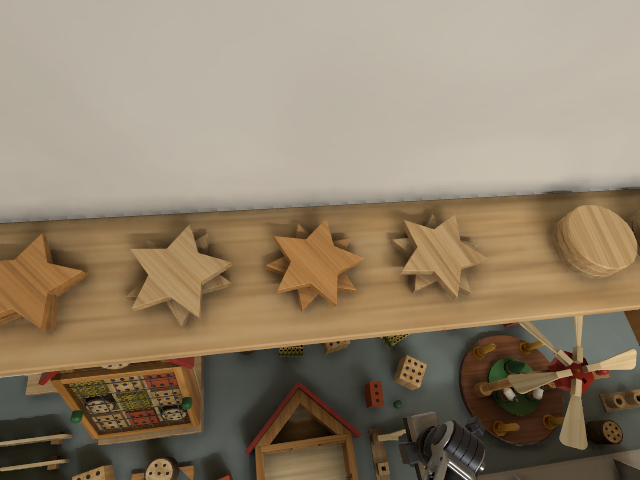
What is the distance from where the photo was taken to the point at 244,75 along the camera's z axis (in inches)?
13.63

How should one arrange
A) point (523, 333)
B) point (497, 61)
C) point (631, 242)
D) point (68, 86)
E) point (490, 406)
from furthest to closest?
1. point (523, 333)
2. point (490, 406)
3. point (631, 242)
4. point (497, 61)
5. point (68, 86)

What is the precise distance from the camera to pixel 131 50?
1.023 ft

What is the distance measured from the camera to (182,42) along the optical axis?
31.1cm

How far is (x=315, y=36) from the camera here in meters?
0.32

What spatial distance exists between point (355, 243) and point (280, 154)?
0.16 m

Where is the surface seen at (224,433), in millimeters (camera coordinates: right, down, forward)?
(-205, 416, 883)

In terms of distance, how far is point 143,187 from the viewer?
1.539 feet

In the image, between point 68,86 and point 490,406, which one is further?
point 490,406

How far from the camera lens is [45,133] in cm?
37.6

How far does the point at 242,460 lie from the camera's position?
86.5 cm

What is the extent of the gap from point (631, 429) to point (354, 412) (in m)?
0.67

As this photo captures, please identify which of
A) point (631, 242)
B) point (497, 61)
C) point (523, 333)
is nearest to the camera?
point (497, 61)

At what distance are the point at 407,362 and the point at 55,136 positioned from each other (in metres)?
0.81

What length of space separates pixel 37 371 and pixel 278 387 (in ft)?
1.89

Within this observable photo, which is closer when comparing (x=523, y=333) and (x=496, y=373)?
(x=496, y=373)

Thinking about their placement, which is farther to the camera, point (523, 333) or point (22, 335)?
point (523, 333)

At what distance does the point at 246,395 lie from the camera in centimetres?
92.2

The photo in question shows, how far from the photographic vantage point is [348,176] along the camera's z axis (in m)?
0.50

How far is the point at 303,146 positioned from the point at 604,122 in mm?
345

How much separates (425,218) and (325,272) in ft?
0.57

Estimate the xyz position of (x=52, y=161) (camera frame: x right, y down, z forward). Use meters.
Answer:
(-0.267, -0.078, 0.411)

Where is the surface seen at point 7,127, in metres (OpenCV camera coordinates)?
(-0.277, -0.100, 0.364)
